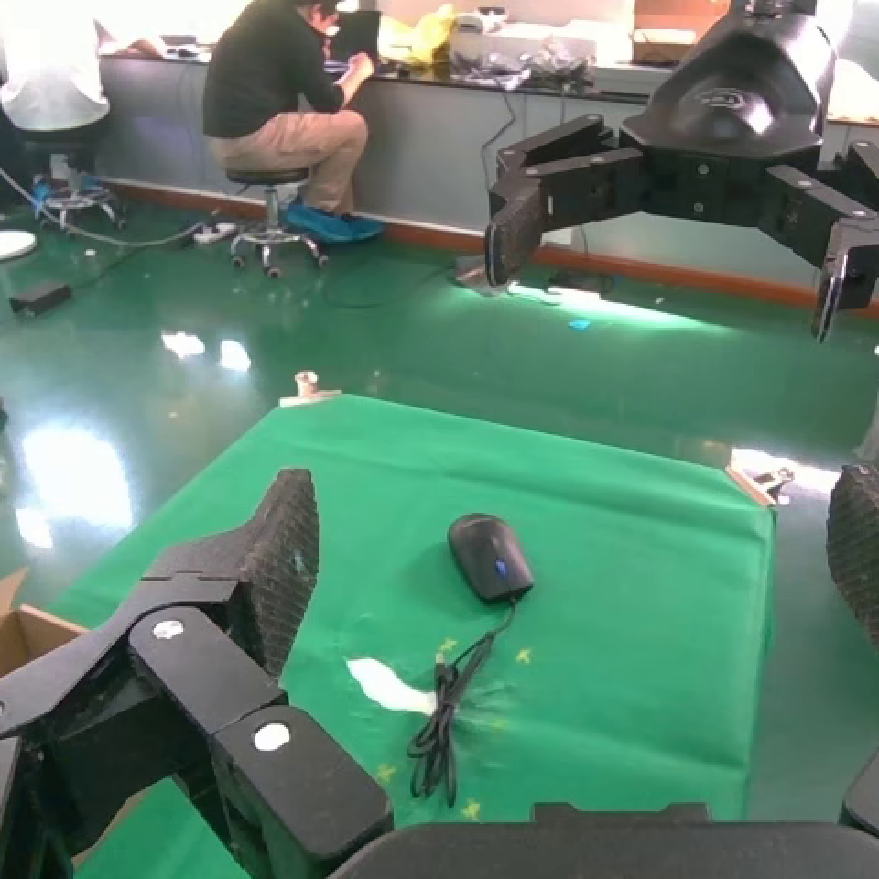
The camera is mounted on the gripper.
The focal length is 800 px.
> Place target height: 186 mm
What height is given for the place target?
The place target height is 186 mm.
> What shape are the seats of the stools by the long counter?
Round
> From this vantage point, how far off is the mouse located at (x=489, y=555)? Answer in centimeters.
71
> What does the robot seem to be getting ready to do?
Pick up an object
> What gripper opening do I need for the mouse located at (x=489, y=555)? Answer in centimeters.
6
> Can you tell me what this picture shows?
Black robot grippers are around a green-covered table with a wired computer mouse on it, in a room with a shiny green floor and people seated at a counter in the background.
